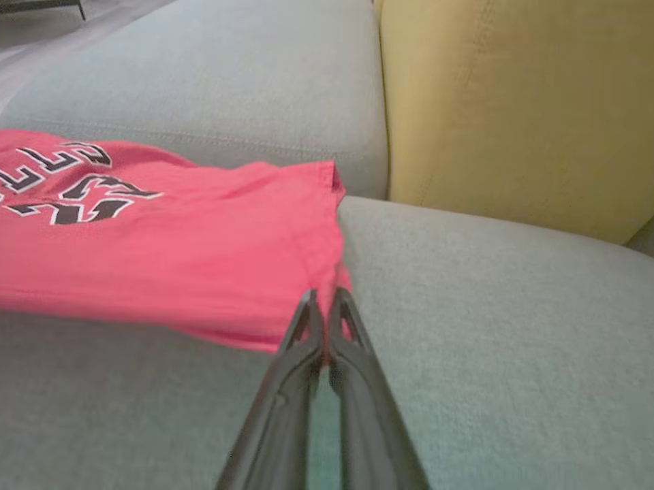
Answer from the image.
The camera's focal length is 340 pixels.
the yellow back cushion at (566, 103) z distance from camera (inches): 12.2
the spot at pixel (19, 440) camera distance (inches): 5.1
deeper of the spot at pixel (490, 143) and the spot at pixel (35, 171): spot at pixel (490, 143)
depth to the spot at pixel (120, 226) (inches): 7.7
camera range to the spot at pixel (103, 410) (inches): 5.6
